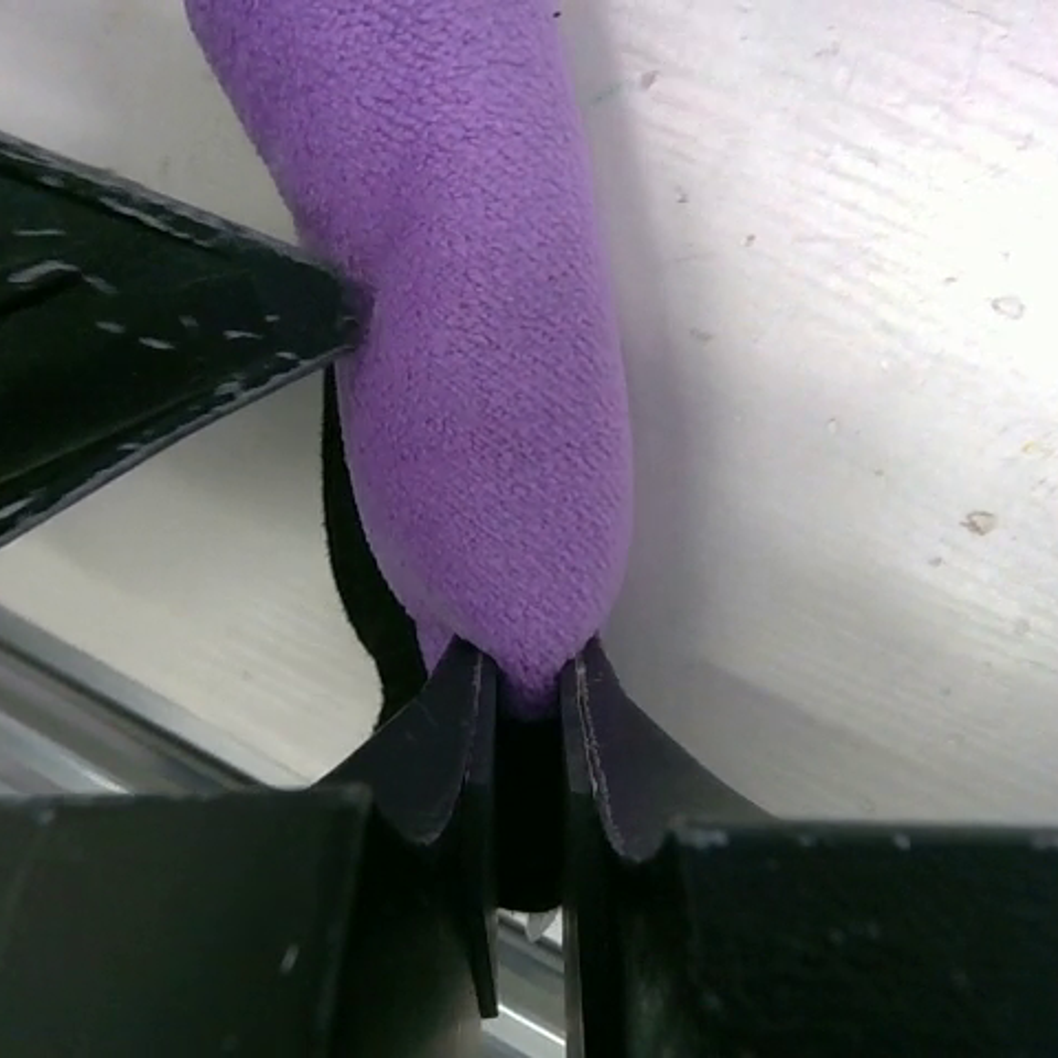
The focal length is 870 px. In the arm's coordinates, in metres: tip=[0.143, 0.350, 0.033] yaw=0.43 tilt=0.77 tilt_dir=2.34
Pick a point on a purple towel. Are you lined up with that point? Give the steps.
Purple towel: at (413, 126)
Where the gripper would land if lowered straight down: (569, 616)
Offset right in the picture ≈ -0.007 m
Offset up in the picture ≈ 0.078 m
Picture right, in the arm's axes = (cos(yaw), sin(yaw)) = (cos(0.43), sin(0.43)) = (0.909, 0.417)
Picture up, in the arm's axes = (-sin(yaw), cos(yaw)) = (-0.417, 0.909)
Move = offset right · picture right + offset up · picture up = -0.007 · (0.909, 0.417) + 0.078 · (-0.417, 0.909) = (-0.039, 0.068) m
Target = tip + move = (0.143, 0.350) + (-0.039, 0.068) = (0.104, 0.418) m
Length of the move = √((-0.039)² + 0.068²) = 0.078 m
Lined up (within 0.02 m)? 0.078 ≥ 0.02, so no
